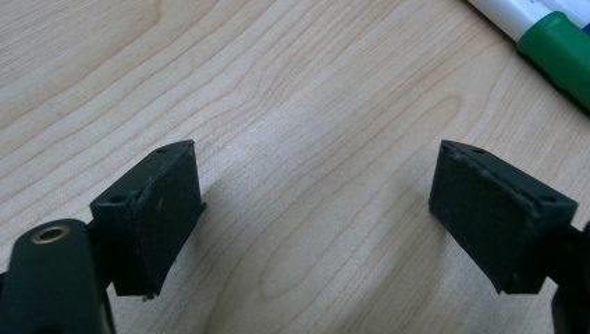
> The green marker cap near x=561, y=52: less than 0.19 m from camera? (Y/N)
Y
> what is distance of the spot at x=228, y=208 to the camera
The spot at x=228, y=208 sits about 0.101 m away.
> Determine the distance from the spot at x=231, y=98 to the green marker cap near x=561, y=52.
About 0.128 m apart.
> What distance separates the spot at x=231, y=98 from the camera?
The depth is 0.119 m.
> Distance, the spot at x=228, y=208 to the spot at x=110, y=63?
Close to 0.083 m.
